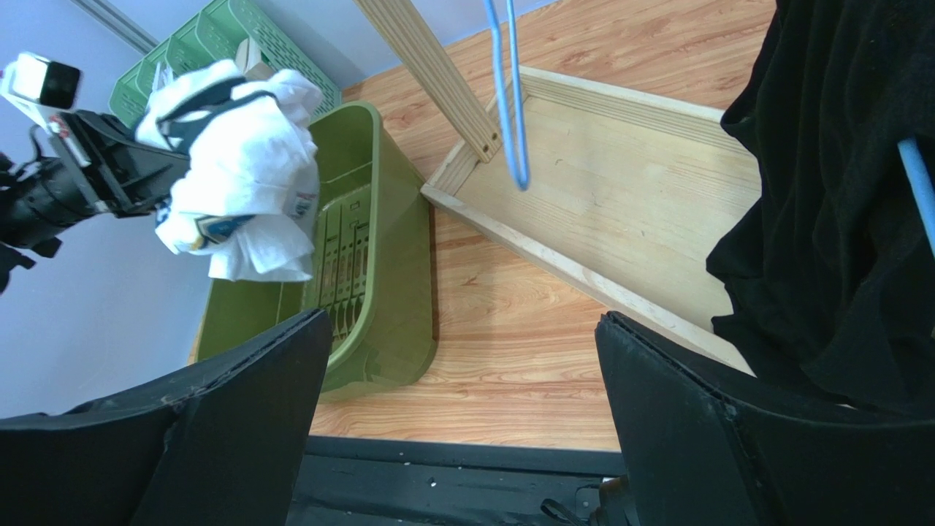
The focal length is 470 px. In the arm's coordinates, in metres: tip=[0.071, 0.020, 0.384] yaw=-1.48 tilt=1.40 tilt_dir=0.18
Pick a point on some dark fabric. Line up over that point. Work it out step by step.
Dark fabric: at (800, 253)
Going straight down, the gripper lands at: (650, 446)
Error right in the image ≈ 0.141 m
Error up in the image ≈ 0.106 m
Image right, in the arm's axes = (cos(yaw), sin(yaw)) = (cos(-1.48), sin(-1.48)) = (0.091, -0.996)
Image up, in the arm's axes = (-sin(yaw), cos(yaw)) = (0.996, 0.091)
Move = error right * image right + error up * image up = 0.141 * (0.091, -0.996) + 0.106 * (0.996, 0.091) = (0.118, -0.131) m
Goal = tip + move = (0.071, 0.020) + (0.118, -0.131) = (0.189, -0.111) m
Length of the move = sqrt(0.118^2 + (-0.131)^2) = 0.176 m
Lined up to begin with (within 0.02 m)? 0.176 >= 0.02, so no
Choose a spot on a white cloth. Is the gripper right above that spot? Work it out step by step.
White cloth: at (251, 177)
Going straight down, the gripper lands at: (650, 446)
Error right in the image ≈ -0.250 m
Error up in the image ≈ 0.205 m
Image right, in the arm's axes = (cos(yaw), sin(yaw)) = (cos(-1.48), sin(-1.48)) = (0.091, -0.996)
Image up, in the arm's axes = (-sin(yaw), cos(yaw)) = (0.996, 0.091)
Move = error right * image right + error up * image up = -0.250 * (0.091, -0.996) + 0.205 * (0.996, 0.091) = (0.181, 0.268) m
Goal = tip + move = (0.071, 0.020) + (0.181, 0.268) = (0.252, 0.288) m
Length of the move = sqrt(0.181^2 + 0.268^2) = 0.323 m
Lined up (within 0.02 m)? 0.323 >= 0.02, so no
